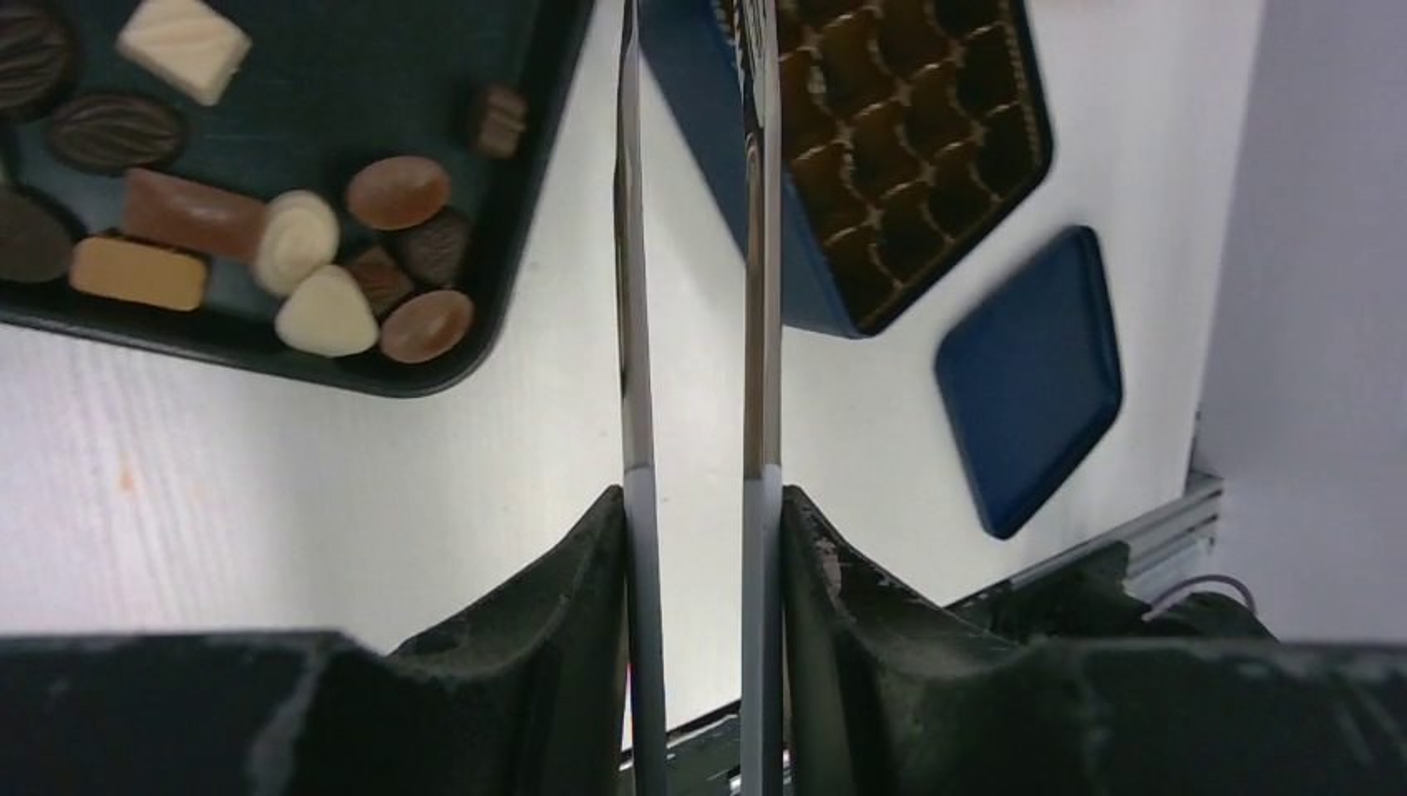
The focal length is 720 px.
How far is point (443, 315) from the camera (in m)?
0.279
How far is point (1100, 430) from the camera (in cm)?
59.8
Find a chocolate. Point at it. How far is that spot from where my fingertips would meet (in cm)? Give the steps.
Where the fingertips would meet: pixel (705, 490), depth ≈ 14.9 cm
Chocolate: pixel (115, 133), depth ≈ 21.5 cm
Forward = object depth - fingertip depth = 21.5 - 14.9 = 6.6 cm
Right of the fingertips ≈ -18.0 cm
Down from the fingertips ≈ -10.0 cm
Total distance = √(forward² + right² + down²) = √(6.6² + (-18.0)² + (-10.0)²) = 21.6 cm
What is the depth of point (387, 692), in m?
0.036
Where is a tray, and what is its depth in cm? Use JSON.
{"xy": [364, 73], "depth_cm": 26.0}
